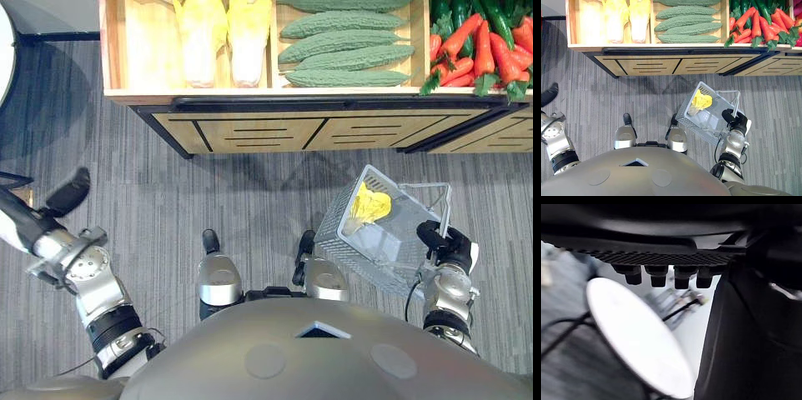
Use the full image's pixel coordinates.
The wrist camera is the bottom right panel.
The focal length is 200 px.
Checking: how far is the spot at (781, 250) from my camera right now?
=> 5.2 cm
From where the camera is, is the spot at (729, 297) the more distant one compared to the spot at (556, 356)?
=> no
Is the spot at (599, 222) or the spot at (676, 394) the nearer one?
=> the spot at (599, 222)
Could you estimate how far the spot at (656, 261) is from the camera?
=> 8.3 cm
